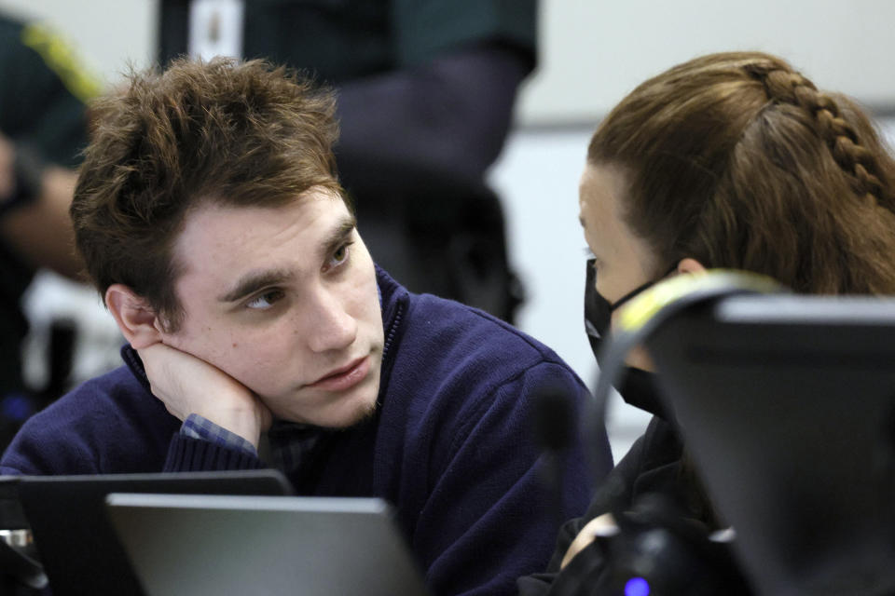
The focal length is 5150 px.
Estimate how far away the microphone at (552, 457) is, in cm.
321.8
